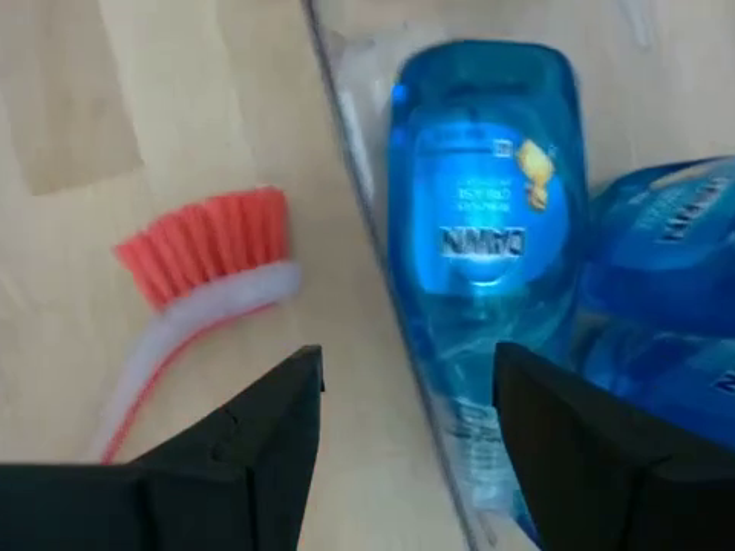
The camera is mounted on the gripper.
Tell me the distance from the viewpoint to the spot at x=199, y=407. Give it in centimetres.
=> 21.4
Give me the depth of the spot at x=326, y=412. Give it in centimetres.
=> 22.0
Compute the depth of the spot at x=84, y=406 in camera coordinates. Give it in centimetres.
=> 20.9
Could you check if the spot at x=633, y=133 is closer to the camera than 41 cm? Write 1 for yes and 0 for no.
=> 1
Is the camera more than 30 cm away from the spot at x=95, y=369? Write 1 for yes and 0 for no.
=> 0
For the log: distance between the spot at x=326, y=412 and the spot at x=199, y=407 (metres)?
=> 0.056
